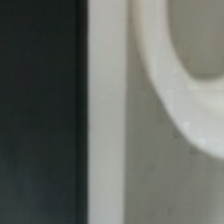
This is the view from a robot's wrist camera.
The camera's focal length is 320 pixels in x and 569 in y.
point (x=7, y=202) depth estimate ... 0.101 m
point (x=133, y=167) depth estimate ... 0.080 m
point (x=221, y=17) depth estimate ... 0.079 m
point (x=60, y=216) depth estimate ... 0.101 m
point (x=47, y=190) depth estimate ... 0.100 m
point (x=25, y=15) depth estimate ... 0.095 m
